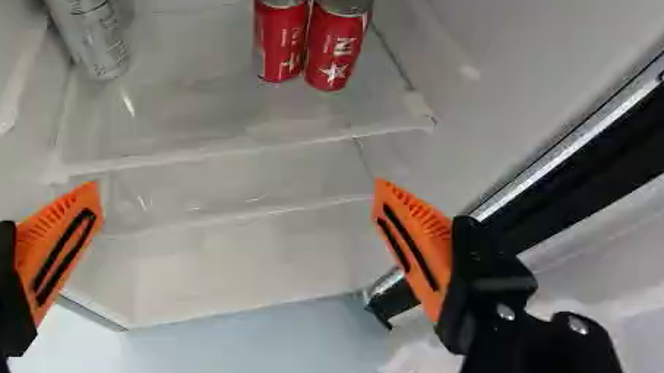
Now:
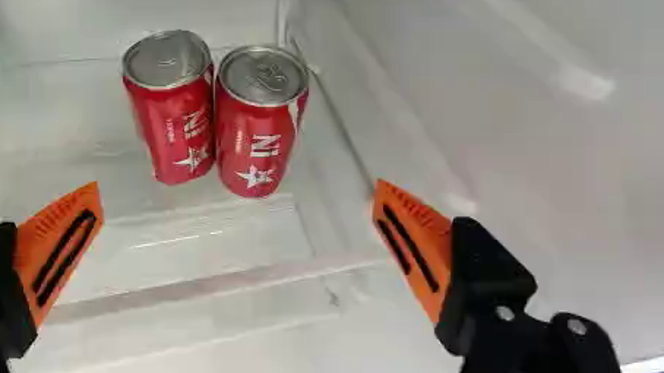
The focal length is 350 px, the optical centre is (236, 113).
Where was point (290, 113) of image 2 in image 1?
[362, 22]
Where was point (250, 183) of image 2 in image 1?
[330, 77]
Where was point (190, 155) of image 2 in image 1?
[291, 59]
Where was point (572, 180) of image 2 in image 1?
[524, 36]
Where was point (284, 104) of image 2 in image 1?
[359, 15]
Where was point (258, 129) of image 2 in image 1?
[340, 33]
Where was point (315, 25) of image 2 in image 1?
out of view
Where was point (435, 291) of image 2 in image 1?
on the gripper
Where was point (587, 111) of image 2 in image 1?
out of view
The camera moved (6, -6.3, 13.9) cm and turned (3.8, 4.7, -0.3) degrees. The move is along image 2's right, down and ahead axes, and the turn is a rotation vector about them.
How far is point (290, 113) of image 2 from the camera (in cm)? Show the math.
In image 1: (362, 22)
Lens distortion: small
With the camera's turn undone = (362, 22) rotated by (-3.8, -4.7, 0.3) degrees = (329, 49)
Parallax in y = 49 - 113 = -64 px
Pixels from centre = 49 - 113 = -64 px
Depth = (focal length * move down - pixels from centre * move ahead) / parallax = (350 * (-6.3) - (-64) * 13.9) / (-64) = (-2205 - (-889.6)) / (-64) = -1315.4 / (-64) = 20.6 cm
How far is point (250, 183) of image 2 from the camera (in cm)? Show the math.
In image 1: (330, 77)
Lens distortion: small
With the camera's turn undone = (330, 77) rotated by (-3.8, -4.7, 0.3) degrees = (300, 101)
Parallax in y = 101 - 183 = -82 px
Pixels from centre = 101 - 113 = -12 px
Depth = (focal length * move down - pixels from centre * move ahead) / parallax = (350 * (-6.3) - (-12) * 13.9) / (-82) = (-2205 - (-166.8)) / (-82) = -2038.2 / (-82) = 24.9 cm
